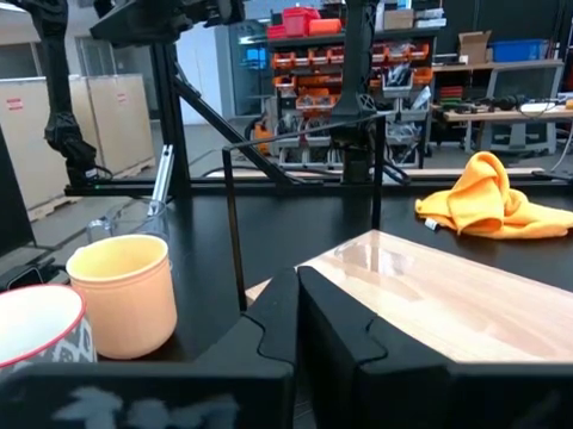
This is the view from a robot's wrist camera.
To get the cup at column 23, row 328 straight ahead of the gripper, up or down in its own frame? down
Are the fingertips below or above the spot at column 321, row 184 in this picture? below
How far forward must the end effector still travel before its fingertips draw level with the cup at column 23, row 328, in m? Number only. 0.106
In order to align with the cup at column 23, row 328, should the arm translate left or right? left
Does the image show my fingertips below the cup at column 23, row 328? no
